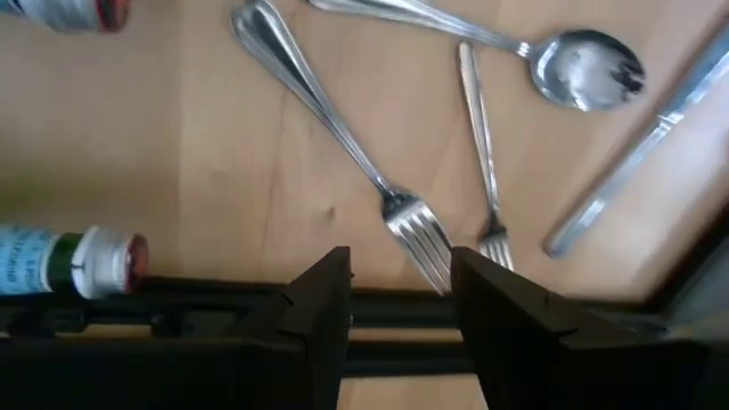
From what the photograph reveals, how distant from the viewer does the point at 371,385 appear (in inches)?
12.08

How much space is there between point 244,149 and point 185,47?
5.3cm

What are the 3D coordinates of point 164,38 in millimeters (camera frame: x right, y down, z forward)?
(-85, -72, 159)

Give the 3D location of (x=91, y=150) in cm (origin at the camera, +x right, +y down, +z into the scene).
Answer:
(-13.1, -2.6, 17.8)

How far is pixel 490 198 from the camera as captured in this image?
238 mm

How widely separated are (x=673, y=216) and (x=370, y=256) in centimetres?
23.4

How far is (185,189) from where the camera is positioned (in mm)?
198

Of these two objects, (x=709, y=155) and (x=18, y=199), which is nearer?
(x=18, y=199)

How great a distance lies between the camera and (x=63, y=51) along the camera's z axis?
0.155 m

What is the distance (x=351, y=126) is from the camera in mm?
196

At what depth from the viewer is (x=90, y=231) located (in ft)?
0.537

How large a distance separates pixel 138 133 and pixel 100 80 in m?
0.027

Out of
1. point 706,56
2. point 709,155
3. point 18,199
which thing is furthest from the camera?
point 709,155

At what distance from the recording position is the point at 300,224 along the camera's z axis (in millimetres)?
222

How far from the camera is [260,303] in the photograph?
22.5cm

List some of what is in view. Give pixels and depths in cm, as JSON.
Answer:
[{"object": "fork", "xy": [341, 132], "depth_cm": 19.7}]

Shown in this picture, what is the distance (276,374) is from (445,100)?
17.7 centimetres

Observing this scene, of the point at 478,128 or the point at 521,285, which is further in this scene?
the point at 478,128
